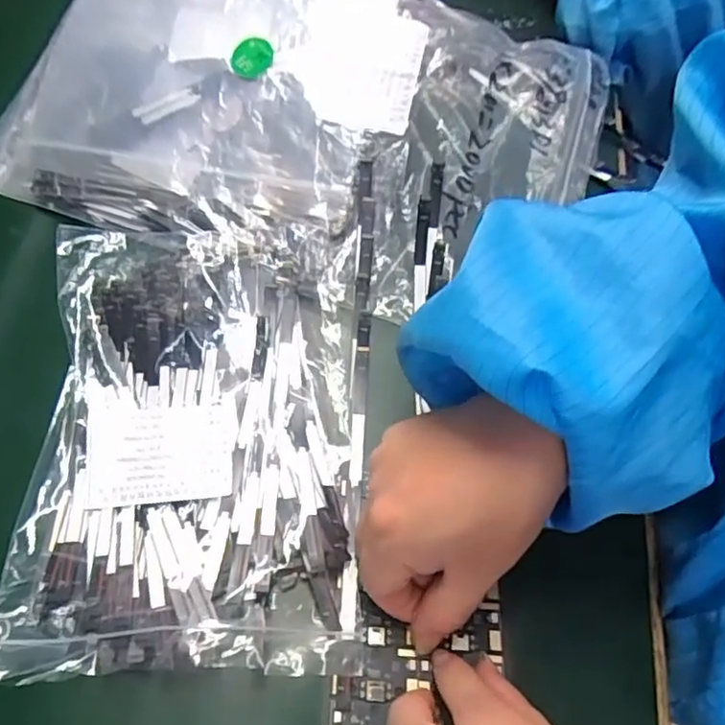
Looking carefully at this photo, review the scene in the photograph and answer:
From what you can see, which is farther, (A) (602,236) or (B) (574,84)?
(B) (574,84)

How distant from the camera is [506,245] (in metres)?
0.237

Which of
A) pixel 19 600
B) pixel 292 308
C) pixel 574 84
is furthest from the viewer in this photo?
pixel 574 84

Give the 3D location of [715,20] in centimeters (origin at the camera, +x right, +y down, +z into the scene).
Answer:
(21.1, -20.2, 43.7)

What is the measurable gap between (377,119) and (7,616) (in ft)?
1.030

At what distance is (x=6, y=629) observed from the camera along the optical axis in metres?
0.234

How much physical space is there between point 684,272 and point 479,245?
66 millimetres

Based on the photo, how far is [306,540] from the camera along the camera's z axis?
10.61 inches

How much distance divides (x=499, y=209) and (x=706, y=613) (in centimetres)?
18.0

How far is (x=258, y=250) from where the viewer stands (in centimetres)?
35.3

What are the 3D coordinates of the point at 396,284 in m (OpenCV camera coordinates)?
(0.017, -0.041, 0.363)

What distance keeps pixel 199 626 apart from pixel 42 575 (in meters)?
0.079

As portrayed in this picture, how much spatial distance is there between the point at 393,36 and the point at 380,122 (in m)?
0.051

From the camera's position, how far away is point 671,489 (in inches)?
8.77

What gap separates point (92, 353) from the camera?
31.4 centimetres

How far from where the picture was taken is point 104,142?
38.3 centimetres

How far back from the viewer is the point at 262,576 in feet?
0.821

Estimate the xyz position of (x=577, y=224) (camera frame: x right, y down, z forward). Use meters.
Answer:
(0.075, -0.046, 0.240)

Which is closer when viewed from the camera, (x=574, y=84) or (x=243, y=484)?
(x=243, y=484)

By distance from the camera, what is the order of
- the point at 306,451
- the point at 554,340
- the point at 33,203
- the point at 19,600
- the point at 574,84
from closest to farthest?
the point at 554,340 < the point at 19,600 < the point at 306,451 < the point at 33,203 < the point at 574,84

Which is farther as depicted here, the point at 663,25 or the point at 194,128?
the point at 663,25

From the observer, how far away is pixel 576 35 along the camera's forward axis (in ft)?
1.557

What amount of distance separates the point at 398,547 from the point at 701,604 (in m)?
0.131
